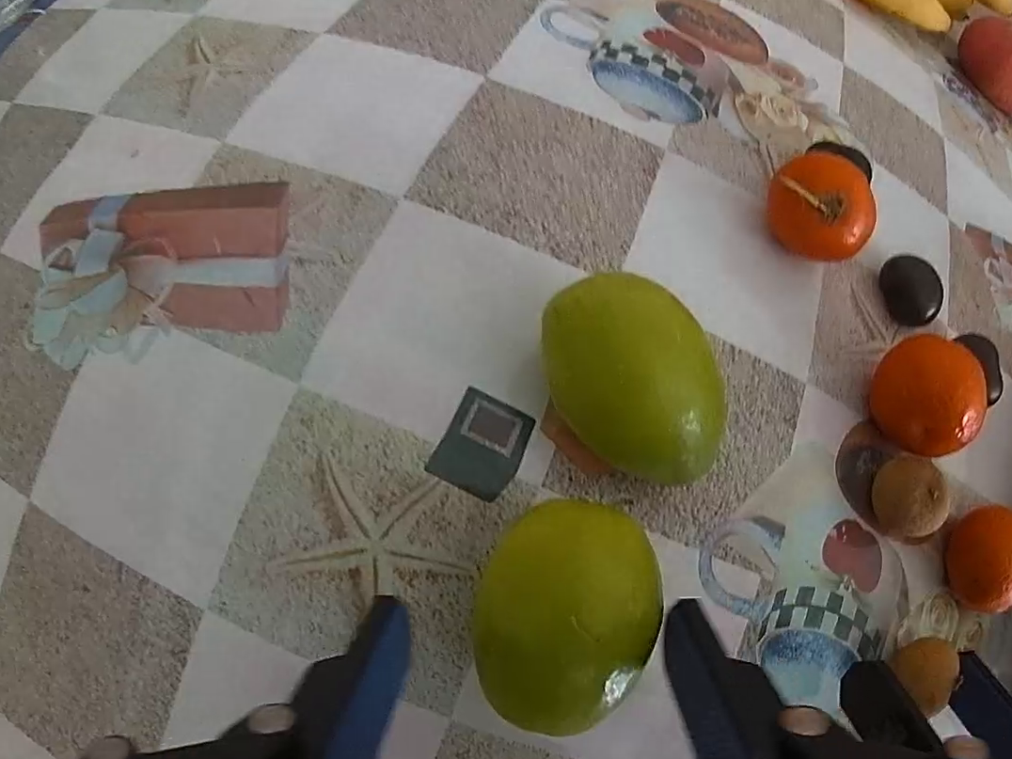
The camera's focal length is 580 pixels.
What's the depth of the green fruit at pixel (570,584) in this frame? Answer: approx. 4.2 inches
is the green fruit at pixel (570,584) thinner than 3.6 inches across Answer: yes
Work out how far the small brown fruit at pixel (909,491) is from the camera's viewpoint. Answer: approx. 5.7 inches
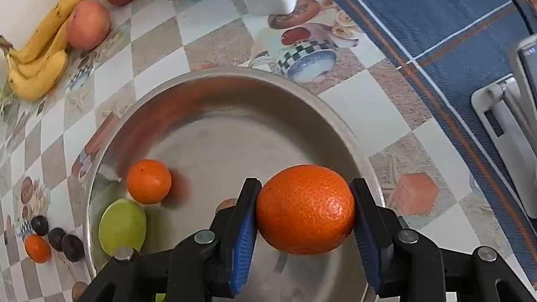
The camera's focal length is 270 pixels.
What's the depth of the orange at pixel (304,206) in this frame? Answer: approx. 3.5 inches
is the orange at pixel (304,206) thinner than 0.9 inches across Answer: no
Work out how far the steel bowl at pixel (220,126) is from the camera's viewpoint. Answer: approx. 8.2 inches
